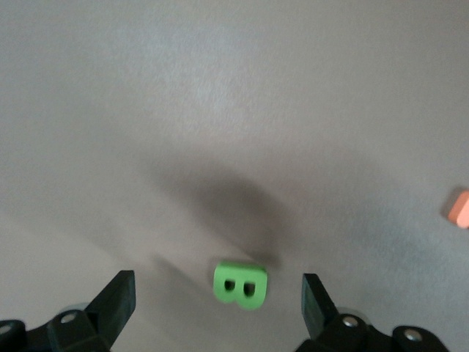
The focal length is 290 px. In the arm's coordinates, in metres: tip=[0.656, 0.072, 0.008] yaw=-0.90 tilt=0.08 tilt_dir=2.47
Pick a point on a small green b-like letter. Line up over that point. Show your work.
Small green b-like letter: at (239, 282)
Going straight down, the gripper lands at: (219, 284)
Offset right in the picture ~ 0.013 m
Offset up in the picture ~ 0.001 m
Picture right, in the arm's axes = (cos(yaw), sin(yaw)) = (cos(-0.90), sin(-0.90)) = (0.622, -0.783)
Picture up, in the arm's axes = (-sin(yaw), cos(yaw)) = (0.783, 0.622)
Move = offset right * picture right + offset up * picture up = 0.013 * (0.622, -0.783) + 0.001 * (0.783, 0.622) = (0.009, -0.010) m
Target = tip + move = (0.656, 0.072) + (0.009, -0.010) = (0.665, 0.062) m
Length of the move = sqrt(0.009**2 + (-0.010)**2) = 0.013 m
Lined up before the move (within 0.02 m)? 0.013 < 0.02, so yes
